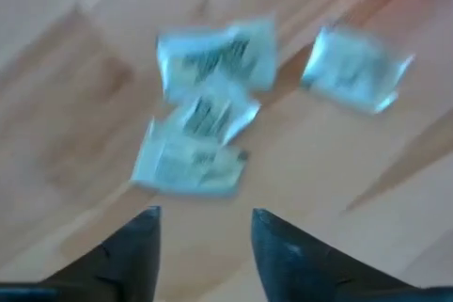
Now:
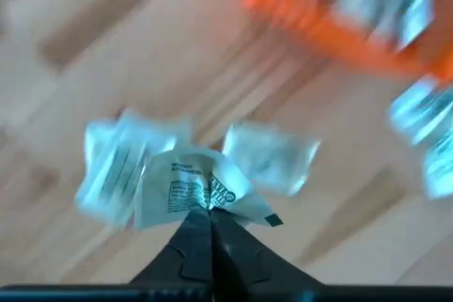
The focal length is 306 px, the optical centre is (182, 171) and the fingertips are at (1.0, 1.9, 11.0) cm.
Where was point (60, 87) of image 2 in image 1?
out of view
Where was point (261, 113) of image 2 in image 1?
[355, 17]
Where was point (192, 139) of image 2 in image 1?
[275, 45]
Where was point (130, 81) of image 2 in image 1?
out of view
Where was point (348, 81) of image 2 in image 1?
out of view
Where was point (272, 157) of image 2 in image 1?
[361, 68]
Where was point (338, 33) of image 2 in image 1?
out of view
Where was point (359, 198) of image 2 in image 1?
[441, 123]
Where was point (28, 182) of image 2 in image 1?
[101, 76]
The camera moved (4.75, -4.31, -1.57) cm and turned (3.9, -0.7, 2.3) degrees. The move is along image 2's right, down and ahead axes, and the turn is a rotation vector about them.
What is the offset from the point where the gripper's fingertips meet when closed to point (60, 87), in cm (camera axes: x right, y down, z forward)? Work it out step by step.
In image 1: out of view, so can't triangulate
Depth by eye ≈ 17.1 cm
Right of the camera = (x - centre x) * depth / focal length = (60 - 182) * 17.1 / 306 = -6.8 cm
Down from the camera = (y - centre y) * depth / focal length = (87 - 171) * 17.1 / 306 = -4.7 cm
Offset = (right, down, depth) - fingertips = (-6.8, -4.7, 17.1) - (1.0, 1.9, 11.0) = (-7.8, -6.6, 6.1) cm
Would closing now pinch that exact spot? no
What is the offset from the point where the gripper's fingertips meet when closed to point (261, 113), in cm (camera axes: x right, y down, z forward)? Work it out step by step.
In image 1: (355, 17)
Lens distortion: small
Without the rotation = (355, 17) rotated by (-3.9, 0.7, -2.3) degrees = (349, 35)
Parallax in x = 349 - 261 = 88 px
Pixels from centre = 349 - 182 = 167 px
Depth = (focal length * move right - pixels from centre * move ahead) / parallax = (306 * 4.75 - 167 * (-1.57)) / 88 = (1453.5 - (-262.19)) / 88 = 1715.69 / 88 = 19.5 cm
Right of the camera = (x - centre x) * depth / focal length = (261 - 182) * 19.5 / 306 = 5.0 cm
Down from the camera = (y - centre y) * depth / focal length = (113 - 171) * 19.5 / 306 = -3.7 cm
Offset = (right, down, depth) - fingertips = (5.0, -3.7, 19.5) - (1.0, 1.9, 11.0) = (4.0, -5.6, 8.5) cm
Would closing now pinch that exact spot? no
